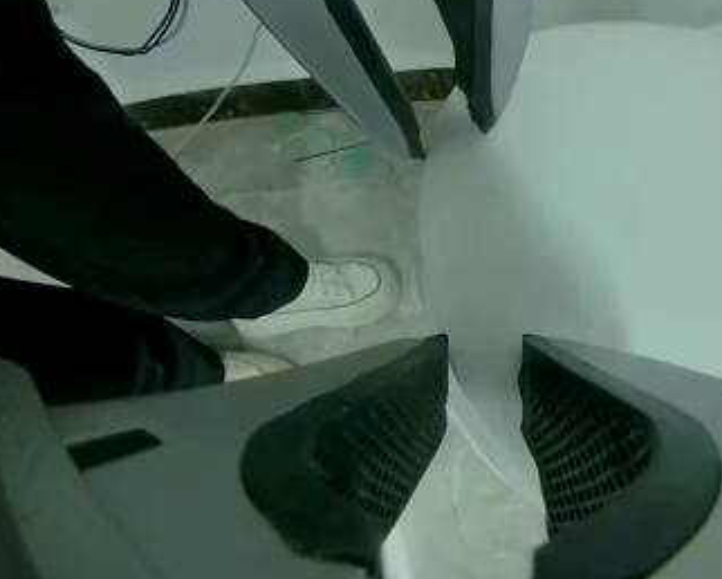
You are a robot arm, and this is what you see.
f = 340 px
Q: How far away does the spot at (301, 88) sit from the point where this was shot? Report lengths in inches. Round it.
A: 25 inches.
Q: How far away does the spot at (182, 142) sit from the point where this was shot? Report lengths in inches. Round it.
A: 29 inches.
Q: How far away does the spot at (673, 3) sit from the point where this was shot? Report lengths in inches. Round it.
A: 13 inches.
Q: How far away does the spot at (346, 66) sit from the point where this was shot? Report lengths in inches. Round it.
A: 4 inches.
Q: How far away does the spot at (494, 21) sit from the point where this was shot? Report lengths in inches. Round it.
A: 3 inches.
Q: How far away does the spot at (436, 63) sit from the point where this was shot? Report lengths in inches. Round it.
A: 23 inches.
